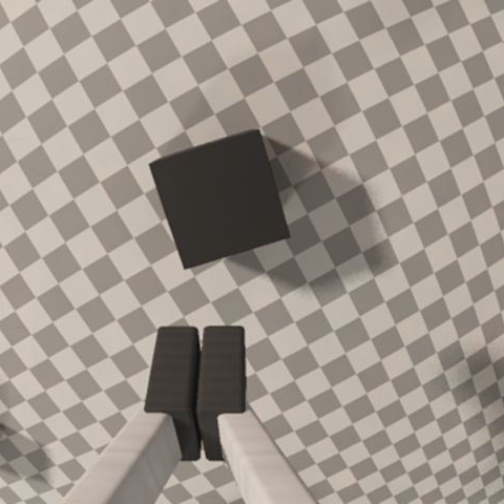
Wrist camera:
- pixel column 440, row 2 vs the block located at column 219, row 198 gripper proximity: The block located at column 219, row 198.
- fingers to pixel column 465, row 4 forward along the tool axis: 0.127 m.
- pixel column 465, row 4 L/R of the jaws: Right.
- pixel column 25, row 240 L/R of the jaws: Left.
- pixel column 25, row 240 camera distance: 0.176 m.
